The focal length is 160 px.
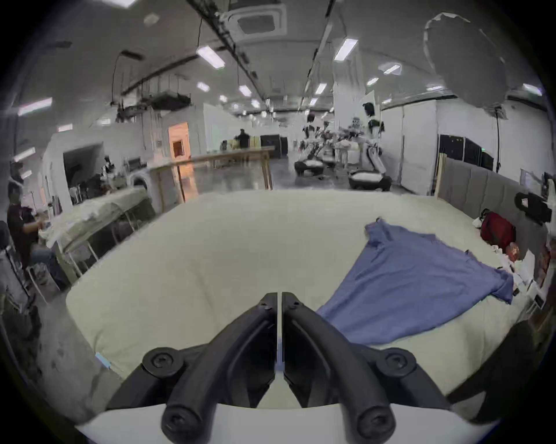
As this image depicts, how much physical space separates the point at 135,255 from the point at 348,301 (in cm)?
71.2

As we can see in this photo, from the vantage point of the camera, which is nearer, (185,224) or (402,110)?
(185,224)

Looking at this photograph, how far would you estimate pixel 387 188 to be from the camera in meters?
2.243

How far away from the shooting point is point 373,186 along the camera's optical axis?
2267 mm

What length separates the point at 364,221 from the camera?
0.631m

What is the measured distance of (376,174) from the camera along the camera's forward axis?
2.286 metres

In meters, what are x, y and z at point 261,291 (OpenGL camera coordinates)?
(-0.037, -0.155, -0.345)

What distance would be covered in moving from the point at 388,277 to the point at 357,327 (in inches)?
6.70

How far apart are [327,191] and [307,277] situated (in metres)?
0.790

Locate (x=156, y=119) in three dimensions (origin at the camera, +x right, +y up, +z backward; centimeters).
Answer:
(-539.2, 457.1, -500.8)

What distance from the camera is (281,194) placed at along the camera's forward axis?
1022mm

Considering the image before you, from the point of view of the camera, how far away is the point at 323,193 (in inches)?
40.18

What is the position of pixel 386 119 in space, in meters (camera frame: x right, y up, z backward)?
(2.567, 2.454, -2.854)

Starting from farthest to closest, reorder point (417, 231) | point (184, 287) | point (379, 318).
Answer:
point (417, 231) > point (184, 287) > point (379, 318)

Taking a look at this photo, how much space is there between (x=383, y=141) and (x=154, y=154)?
27.286ft

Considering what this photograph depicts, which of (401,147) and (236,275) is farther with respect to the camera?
(401,147)

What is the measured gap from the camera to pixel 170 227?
681mm

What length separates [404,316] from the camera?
0.231 metres

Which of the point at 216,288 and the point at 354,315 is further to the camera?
the point at 216,288

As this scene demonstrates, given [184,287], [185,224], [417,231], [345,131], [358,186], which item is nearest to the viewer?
[184,287]

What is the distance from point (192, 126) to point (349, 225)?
7487 mm

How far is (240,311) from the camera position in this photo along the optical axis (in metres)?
0.296

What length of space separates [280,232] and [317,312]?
339 millimetres
